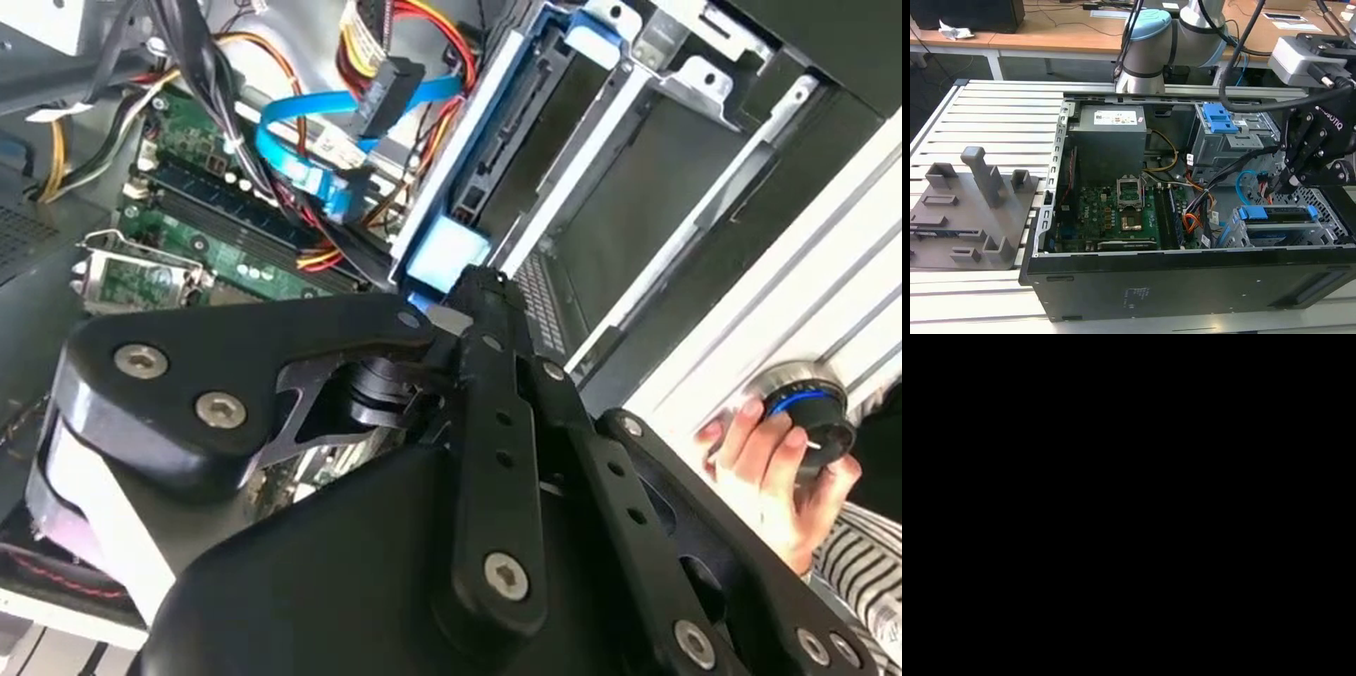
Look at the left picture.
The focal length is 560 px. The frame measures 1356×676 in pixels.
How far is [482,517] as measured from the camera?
6.9 cm

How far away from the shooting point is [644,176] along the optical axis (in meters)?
0.28

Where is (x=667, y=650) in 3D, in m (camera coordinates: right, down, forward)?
(0.025, 0.036, 0.063)

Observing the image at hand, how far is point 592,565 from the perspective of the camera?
80 millimetres

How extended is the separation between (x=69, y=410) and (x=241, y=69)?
0.30 meters

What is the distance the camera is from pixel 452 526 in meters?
0.07

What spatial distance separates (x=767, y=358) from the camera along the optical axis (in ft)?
1.36

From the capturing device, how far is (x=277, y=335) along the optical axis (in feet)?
0.29

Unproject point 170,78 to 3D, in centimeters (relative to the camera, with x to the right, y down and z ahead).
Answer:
(-14.3, -13.3, 28.5)

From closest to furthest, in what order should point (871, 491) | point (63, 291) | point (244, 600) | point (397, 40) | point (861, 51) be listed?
point (244, 600), point (861, 51), point (397, 40), point (63, 291), point (871, 491)

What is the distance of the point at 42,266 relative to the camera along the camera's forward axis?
30.0 centimetres

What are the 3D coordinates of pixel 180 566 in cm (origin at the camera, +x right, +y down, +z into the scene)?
(-2.9, 2.5, 6.1)

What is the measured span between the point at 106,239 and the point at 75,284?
0.03m

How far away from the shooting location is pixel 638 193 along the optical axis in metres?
0.28

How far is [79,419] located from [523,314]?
0.10 metres

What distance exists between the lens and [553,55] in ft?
0.57

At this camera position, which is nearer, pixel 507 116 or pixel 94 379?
pixel 94 379

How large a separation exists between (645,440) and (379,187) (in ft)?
0.88

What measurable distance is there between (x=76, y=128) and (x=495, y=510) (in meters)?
0.37

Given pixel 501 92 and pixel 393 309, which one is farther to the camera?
pixel 501 92

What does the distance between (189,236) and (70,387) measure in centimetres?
32.0

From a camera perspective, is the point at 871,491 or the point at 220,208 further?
the point at 871,491

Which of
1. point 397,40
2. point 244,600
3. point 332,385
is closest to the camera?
point 244,600
